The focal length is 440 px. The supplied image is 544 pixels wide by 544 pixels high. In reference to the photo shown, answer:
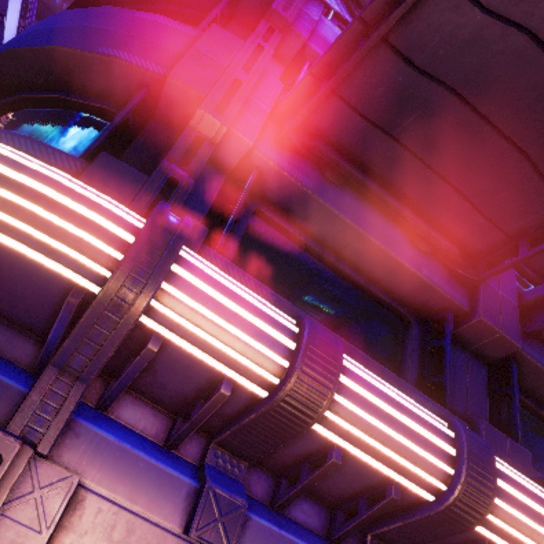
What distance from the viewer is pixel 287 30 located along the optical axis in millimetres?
7062

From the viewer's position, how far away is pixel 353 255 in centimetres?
650

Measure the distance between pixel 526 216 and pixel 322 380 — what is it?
174 inches

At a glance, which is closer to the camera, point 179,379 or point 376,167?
point 179,379

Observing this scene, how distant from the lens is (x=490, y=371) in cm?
754

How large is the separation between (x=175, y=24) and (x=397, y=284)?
4.90m

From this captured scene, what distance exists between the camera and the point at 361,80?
5.38 meters

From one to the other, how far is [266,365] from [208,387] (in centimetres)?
53

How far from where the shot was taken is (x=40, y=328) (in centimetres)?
343

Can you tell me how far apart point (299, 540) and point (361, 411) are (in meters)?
1.27

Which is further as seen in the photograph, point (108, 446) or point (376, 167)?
point (376, 167)

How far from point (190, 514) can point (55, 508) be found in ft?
3.47

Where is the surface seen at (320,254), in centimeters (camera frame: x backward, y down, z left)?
(-641, -29, -65)

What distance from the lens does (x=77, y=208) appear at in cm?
303

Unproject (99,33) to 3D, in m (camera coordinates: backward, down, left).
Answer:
(-5.31, -3.16, 2.28)

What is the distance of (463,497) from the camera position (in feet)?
13.7

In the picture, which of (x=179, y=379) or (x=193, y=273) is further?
(x=179, y=379)

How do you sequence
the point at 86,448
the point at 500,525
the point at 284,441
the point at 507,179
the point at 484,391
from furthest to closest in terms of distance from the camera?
the point at 484,391
the point at 507,179
the point at 500,525
the point at 284,441
the point at 86,448

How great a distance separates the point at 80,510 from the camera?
125 inches

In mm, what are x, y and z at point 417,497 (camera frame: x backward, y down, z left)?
(-4295, 1951, -1246)

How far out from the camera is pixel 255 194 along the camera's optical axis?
6.01 m

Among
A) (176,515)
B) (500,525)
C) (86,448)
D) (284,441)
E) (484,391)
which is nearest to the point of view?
(86,448)

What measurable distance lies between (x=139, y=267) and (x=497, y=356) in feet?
20.1
